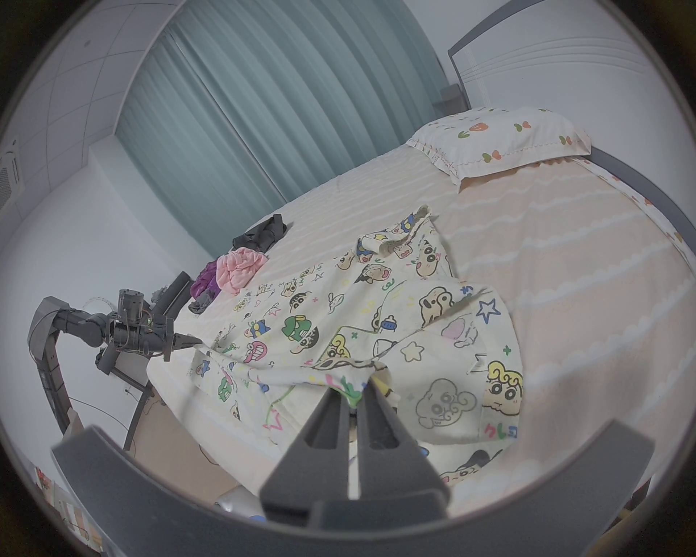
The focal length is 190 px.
Question: In the actual world, pixel (267, 115) is how far from pixel (506, 276)?
A. 183cm
B. 109cm
C. 66cm
Answer: A. 183cm

Question: Please report the distance between the lens and pixel (375, 227).
A. 41cm
B. 19cm
Answer: A. 41cm

Question: Depth to pixel (257, 188), please.
A. 77cm
B. 160cm
Answer: B. 160cm

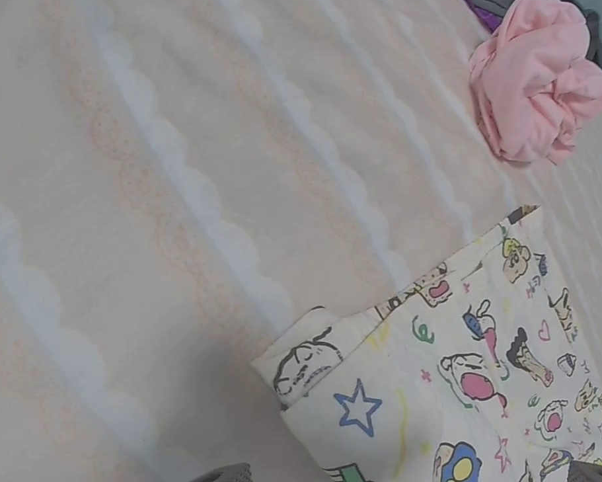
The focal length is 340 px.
Question: In the actual world, pixel (204, 305) is how far from pixel (297, 392)?
A. 10cm
B. 3cm
C. 1cm
D. 5cm
Answer: D. 5cm

Question: Please report the distance between the lens and pixel (125, 94).
A. 16cm
B. 24cm
Answer: A. 16cm

Question: Depth to pixel (488, 12), please.
A. 24cm
B. 35cm
Answer: B. 35cm

